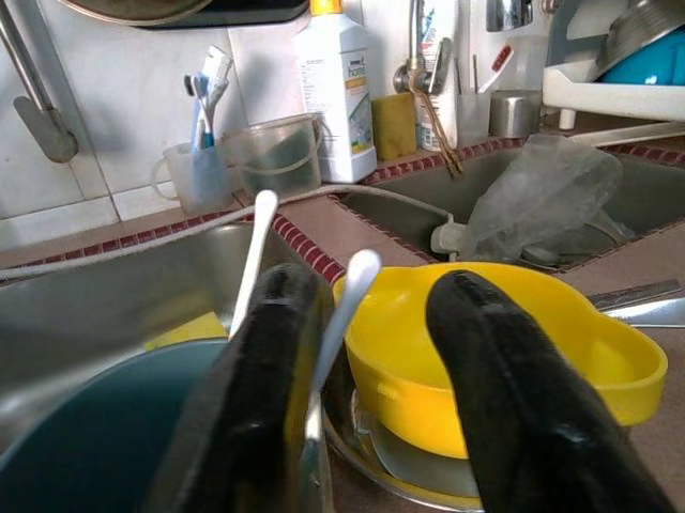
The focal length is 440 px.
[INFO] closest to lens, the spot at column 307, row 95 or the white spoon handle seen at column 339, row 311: the white spoon handle seen at column 339, row 311
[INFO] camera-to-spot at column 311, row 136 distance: 53.8 cm
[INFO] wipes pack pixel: no wipes pack in view
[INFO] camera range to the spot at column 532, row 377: 6.3 cm
